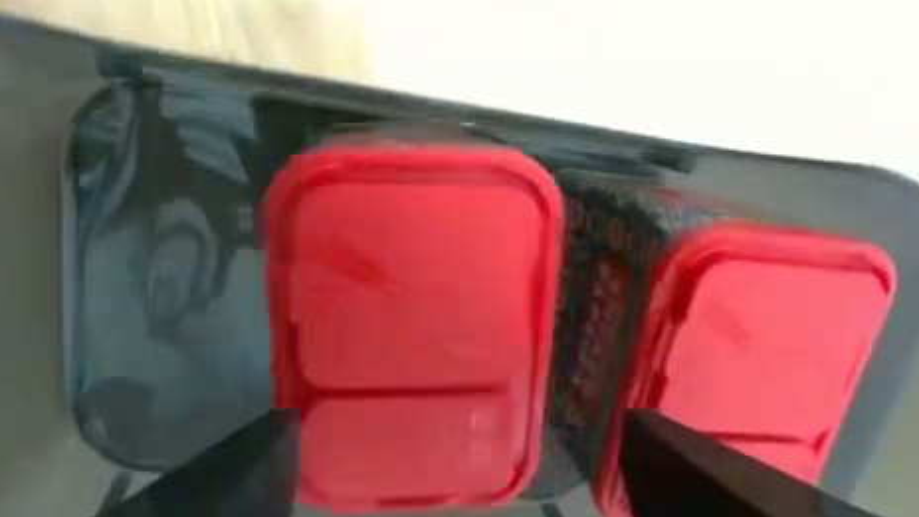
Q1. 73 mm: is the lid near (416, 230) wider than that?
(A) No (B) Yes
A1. A

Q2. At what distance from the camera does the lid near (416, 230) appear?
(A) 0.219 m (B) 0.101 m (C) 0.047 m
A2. B

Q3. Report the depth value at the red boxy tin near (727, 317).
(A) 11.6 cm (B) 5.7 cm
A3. A

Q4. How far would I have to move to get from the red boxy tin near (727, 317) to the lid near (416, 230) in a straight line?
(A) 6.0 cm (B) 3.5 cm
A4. A

